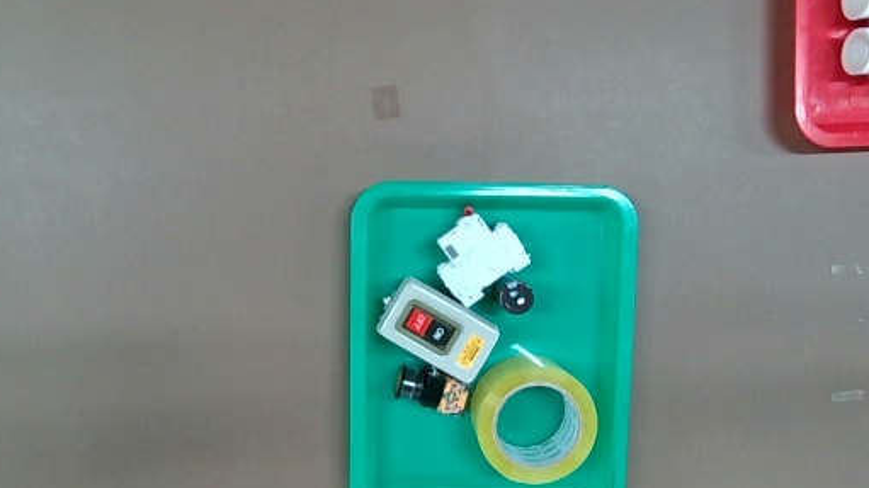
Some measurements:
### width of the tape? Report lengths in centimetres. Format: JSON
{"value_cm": 12.0}

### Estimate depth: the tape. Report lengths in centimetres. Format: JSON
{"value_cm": 61.3}

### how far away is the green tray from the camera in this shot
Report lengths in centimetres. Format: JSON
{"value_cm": 64.9}

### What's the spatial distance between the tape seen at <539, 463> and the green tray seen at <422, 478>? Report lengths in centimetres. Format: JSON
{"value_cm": 11.6}

